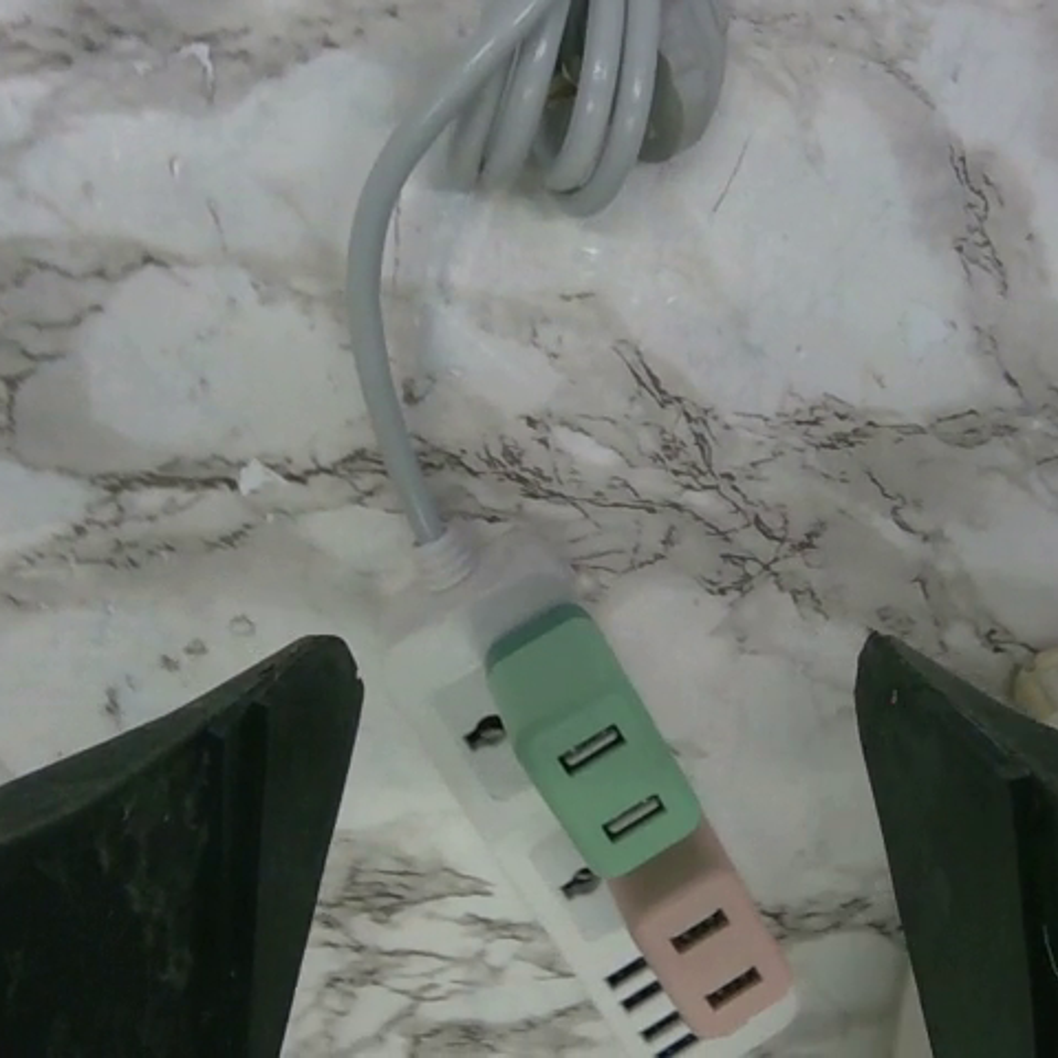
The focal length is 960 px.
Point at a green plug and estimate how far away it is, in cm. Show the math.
Position in the image: (600, 765)
Opposite edges: (521, 628), (652, 855)
Size in pixels = sqrt((652 - 521)^2 + (855 - 628)^2) = 262 px
True size ≈ 5.5 cm
Distance = focal length * true size / size in pixels = 960 * 5.5 / 262 = 20.2 cm
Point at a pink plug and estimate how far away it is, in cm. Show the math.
Position in the image: (686, 904)
Opposite edges: (650, 968), (754, 906)
Size in pixels = sqrt((754 - 650)^2 + (968 - 906)^2) = 121 px
True size ≈ 2.5 cm
Distance = focal length * true size / size in pixels = 960 * 2.5 / 121 = 19.8 cm
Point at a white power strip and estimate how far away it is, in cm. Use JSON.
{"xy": [446, 627], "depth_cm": 22.4}
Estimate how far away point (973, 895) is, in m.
0.10
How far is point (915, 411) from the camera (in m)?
0.27
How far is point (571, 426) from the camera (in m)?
0.24
